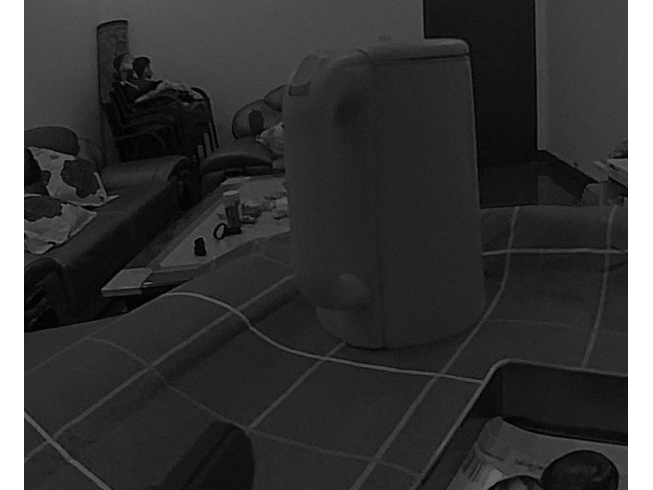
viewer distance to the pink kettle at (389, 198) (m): 0.4
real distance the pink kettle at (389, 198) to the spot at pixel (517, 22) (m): 4.3
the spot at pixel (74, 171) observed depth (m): 2.8
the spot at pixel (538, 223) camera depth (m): 0.5
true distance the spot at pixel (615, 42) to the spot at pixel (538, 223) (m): 2.9
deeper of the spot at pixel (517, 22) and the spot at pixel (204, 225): spot at pixel (517, 22)
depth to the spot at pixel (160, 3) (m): 4.1
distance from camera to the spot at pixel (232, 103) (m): 4.3
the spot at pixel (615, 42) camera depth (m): 2.8
